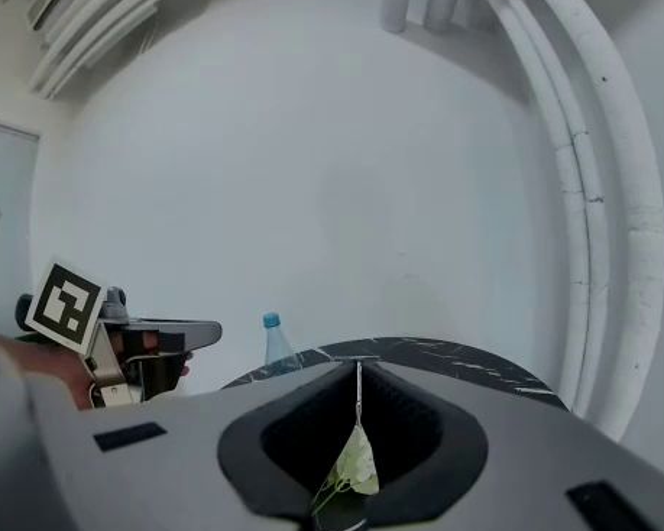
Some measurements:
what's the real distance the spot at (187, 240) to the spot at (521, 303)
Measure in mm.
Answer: About 1335 millimeters, straight-line.
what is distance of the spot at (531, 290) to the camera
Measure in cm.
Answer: I'd say 60.0 centimeters.
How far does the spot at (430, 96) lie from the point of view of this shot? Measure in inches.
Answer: 24.6 inches from the camera.
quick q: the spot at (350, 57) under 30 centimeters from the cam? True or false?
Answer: False
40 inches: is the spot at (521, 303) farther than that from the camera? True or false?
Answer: False
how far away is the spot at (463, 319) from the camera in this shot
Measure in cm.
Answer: 66.6 centimeters or so.
